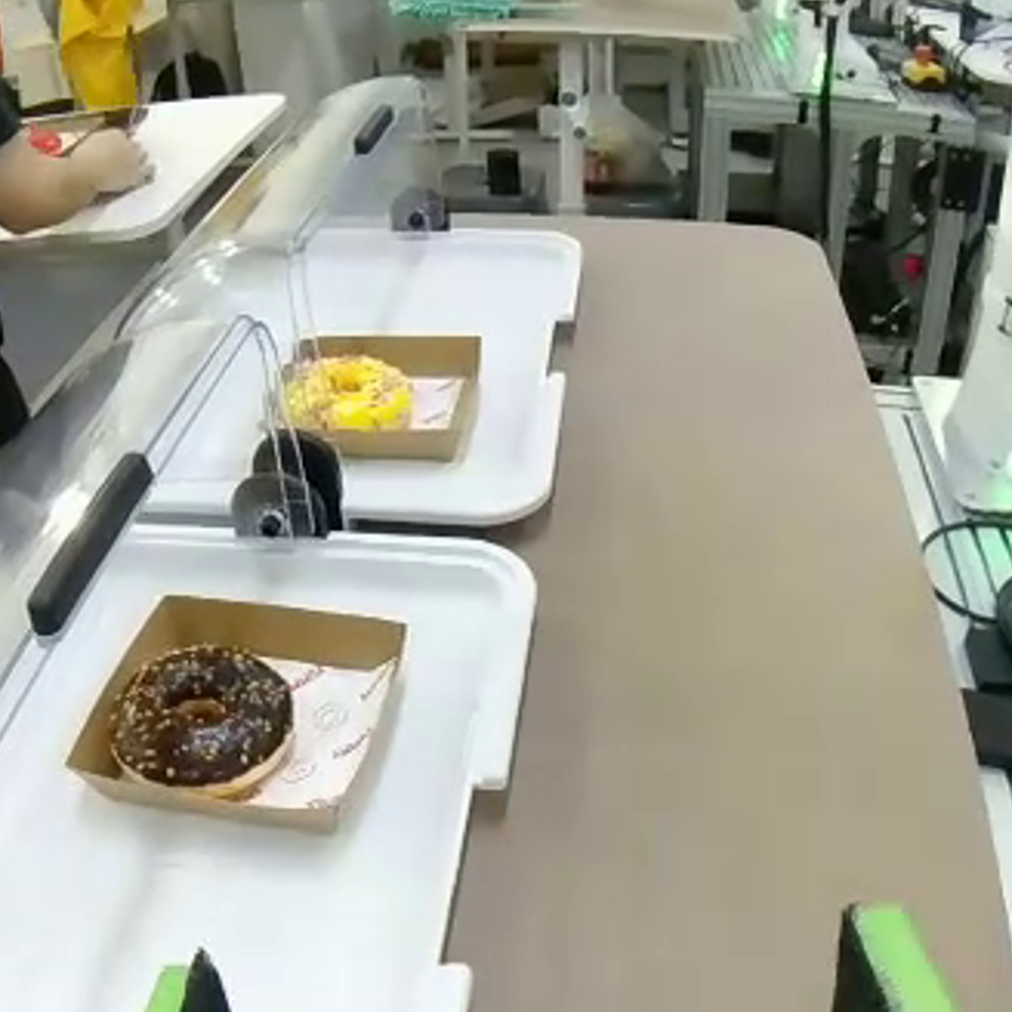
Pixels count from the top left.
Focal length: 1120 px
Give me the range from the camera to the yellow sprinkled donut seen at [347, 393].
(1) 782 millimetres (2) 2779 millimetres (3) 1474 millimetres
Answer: 1
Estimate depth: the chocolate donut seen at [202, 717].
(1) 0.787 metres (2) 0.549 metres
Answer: 2
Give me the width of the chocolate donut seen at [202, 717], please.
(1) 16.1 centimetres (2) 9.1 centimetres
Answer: 2
